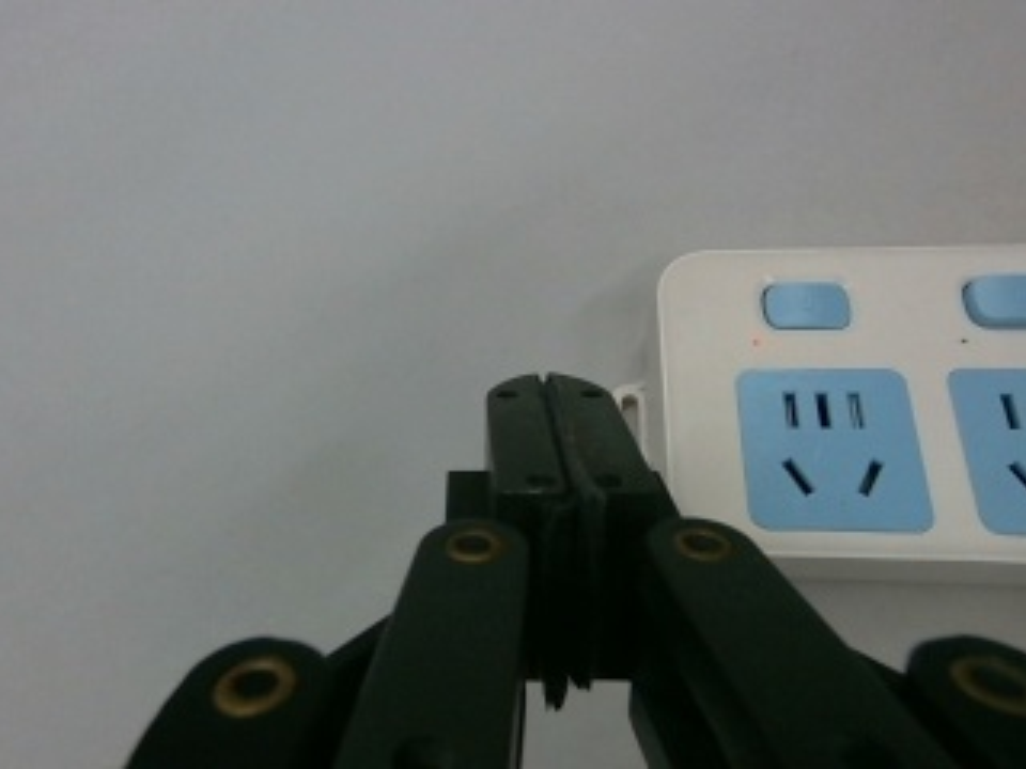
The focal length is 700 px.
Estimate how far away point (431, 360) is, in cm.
19.2
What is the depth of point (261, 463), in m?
0.184
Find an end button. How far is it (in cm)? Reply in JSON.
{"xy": [806, 305], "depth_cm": 15.6}
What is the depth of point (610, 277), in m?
0.198
